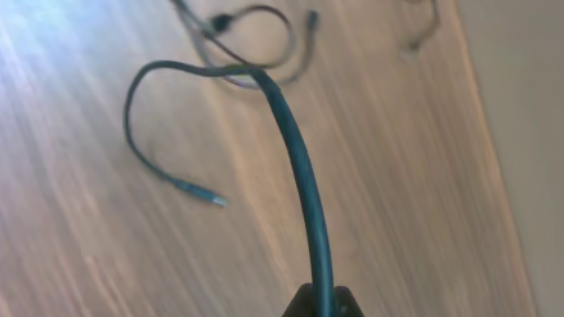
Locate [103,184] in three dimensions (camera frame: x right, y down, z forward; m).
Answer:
(-0.150, 0.023, 0.373)

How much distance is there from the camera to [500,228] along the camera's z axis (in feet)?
1.97

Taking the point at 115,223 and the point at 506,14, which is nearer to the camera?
the point at 115,223

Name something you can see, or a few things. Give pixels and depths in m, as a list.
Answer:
- small plug [214, 199]: 0.414 m

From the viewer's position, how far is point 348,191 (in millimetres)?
480

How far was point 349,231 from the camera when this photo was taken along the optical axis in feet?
1.58

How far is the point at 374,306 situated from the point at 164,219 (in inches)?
10.66

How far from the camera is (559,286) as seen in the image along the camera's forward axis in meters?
0.59

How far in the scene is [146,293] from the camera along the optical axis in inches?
15.26

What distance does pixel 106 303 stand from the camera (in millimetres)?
374

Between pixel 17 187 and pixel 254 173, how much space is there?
0.645 ft

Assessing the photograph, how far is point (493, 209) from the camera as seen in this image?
592 mm

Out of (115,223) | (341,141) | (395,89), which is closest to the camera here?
(115,223)

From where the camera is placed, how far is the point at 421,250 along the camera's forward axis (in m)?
0.53

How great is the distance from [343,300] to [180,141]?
337mm

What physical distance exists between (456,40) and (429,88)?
88 mm

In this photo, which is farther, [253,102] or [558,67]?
[558,67]

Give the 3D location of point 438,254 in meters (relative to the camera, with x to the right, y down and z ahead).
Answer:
(0.211, 0.130, 0.543)
